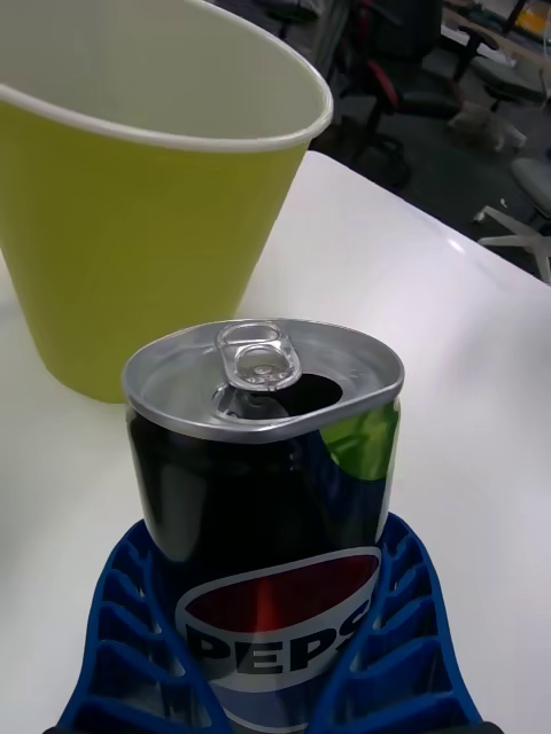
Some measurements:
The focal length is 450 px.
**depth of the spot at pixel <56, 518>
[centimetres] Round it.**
Maybe 29 centimetres.

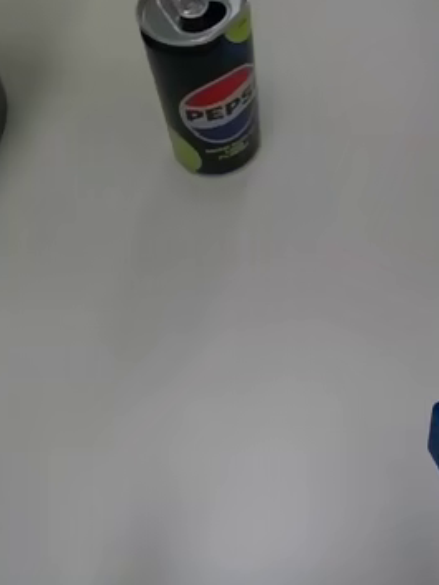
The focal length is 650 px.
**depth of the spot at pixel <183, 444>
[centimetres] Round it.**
Maybe 31 centimetres.

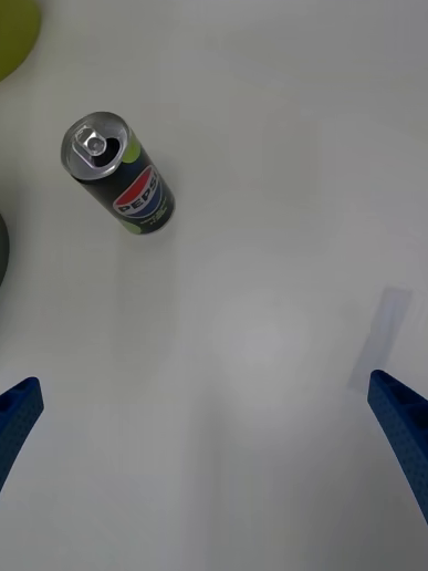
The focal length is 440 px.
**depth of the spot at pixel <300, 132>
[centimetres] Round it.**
Maybe 38 centimetres.

